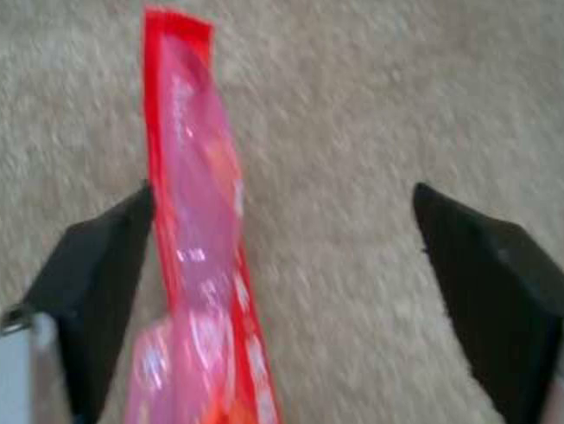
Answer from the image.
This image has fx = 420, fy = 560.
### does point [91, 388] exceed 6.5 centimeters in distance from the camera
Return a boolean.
true

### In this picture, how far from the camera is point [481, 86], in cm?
approx. 35.7 centimeters

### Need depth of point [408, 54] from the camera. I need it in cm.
approx. 33.0 centimeters

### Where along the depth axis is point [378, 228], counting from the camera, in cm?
approx. 28.2 centimeters

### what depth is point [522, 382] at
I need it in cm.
approx. 9.5 centimeters

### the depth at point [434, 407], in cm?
approx. 26.9 centimeters

